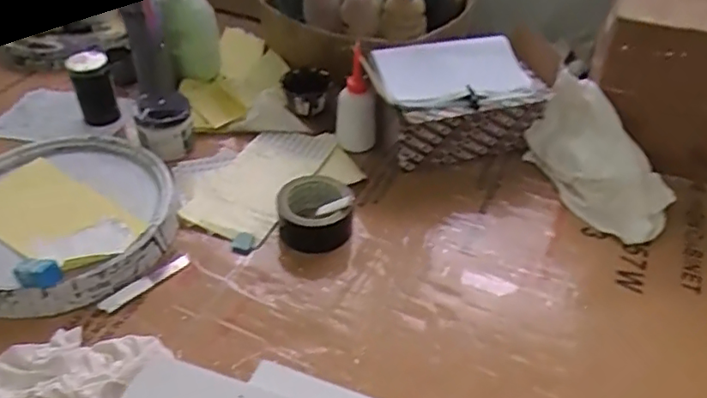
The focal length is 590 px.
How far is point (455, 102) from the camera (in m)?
0.794
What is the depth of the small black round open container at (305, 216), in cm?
74.8
